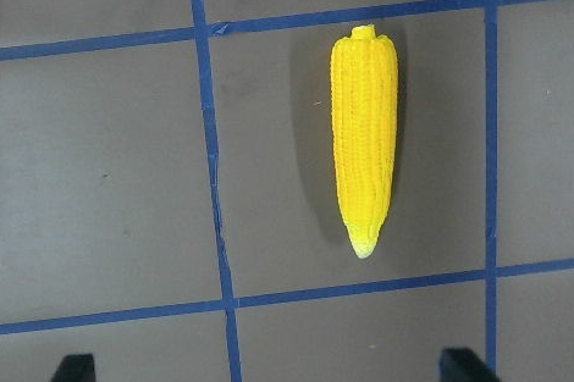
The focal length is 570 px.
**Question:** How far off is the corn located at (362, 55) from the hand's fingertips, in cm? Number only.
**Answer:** 30.8

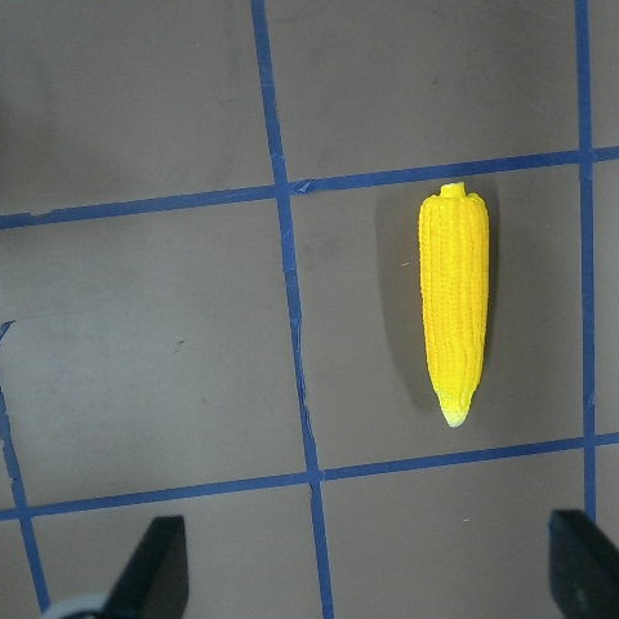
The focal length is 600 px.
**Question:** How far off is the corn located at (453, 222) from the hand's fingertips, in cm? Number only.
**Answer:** 30.1

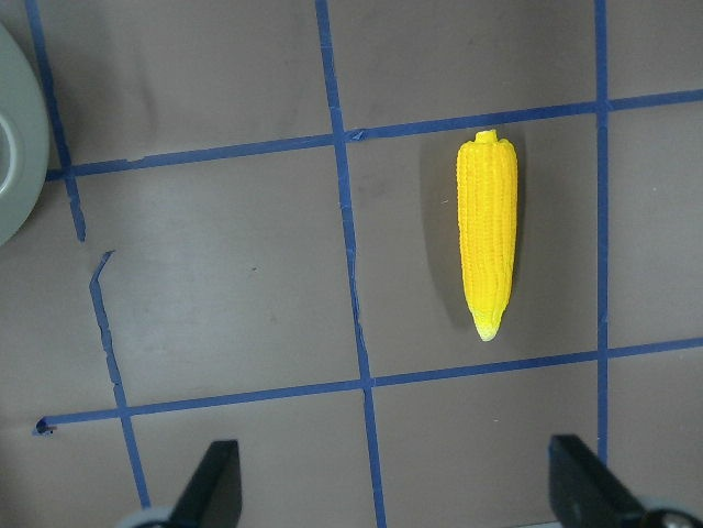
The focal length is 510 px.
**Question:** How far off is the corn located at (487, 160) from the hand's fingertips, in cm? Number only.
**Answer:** 31.2

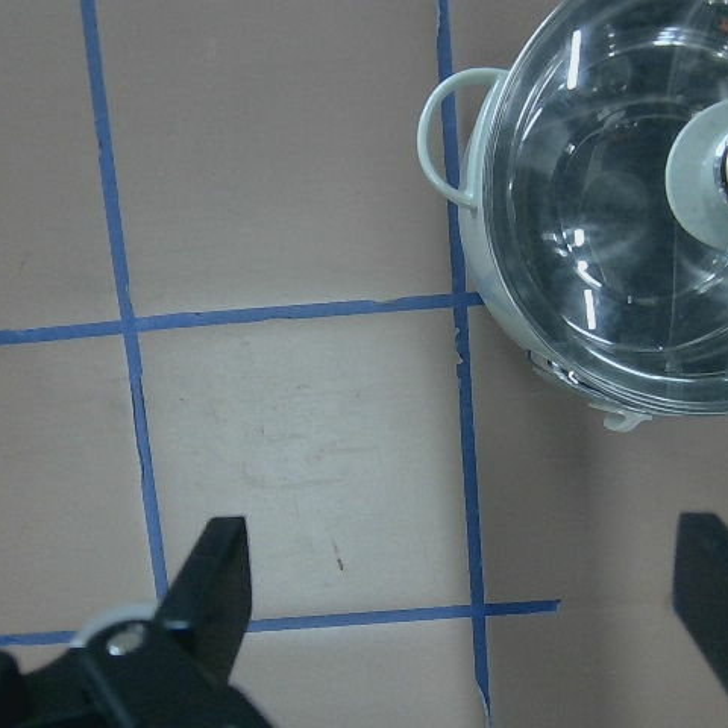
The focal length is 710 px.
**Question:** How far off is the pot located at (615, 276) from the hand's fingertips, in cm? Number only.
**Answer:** 30.3

